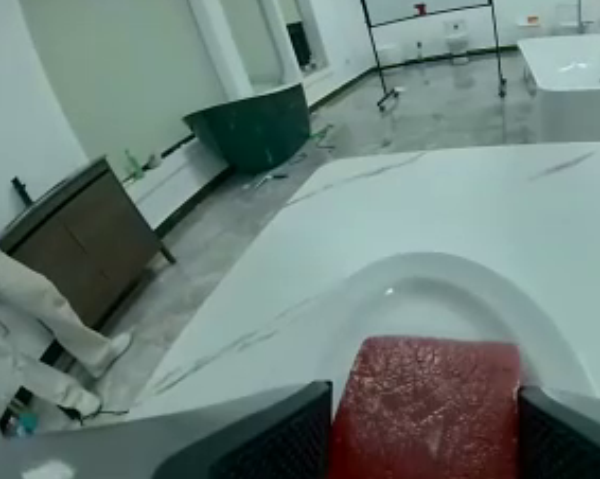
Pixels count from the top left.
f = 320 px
Need the camera-distance difference: point [425, 24] minus point [480, 431]. I need it in cm. Round it.
~386 centimetres
The plate located at [435, 272]: more than 10 centimetres from the lens or not? Write 1 for yes and 0 for no.
1
Looking at this photo, is point [558, 121] or point [259, 164] farther from where the picture was taken?
point [259, 164]
Would you say point [422, 306] or point [467, 30] is farther from the camera?
point [467, 30]
Depth of point [490, 56] from the viewer in cm? Round it.
~388 centimetres
Please determine how far apart point [558, 121] and point [490, 56] are. I need it in cm. Round it.
~433 centimetres
How far apart are point [467, 30] and the plate located at [435, 272] in real space, point to point in cm? Round it.
~511 centimetres
Not the pixel distance, the real one: how far is point [259, 164] from point [422, 306] in cm? Round it.
~298 centimetres
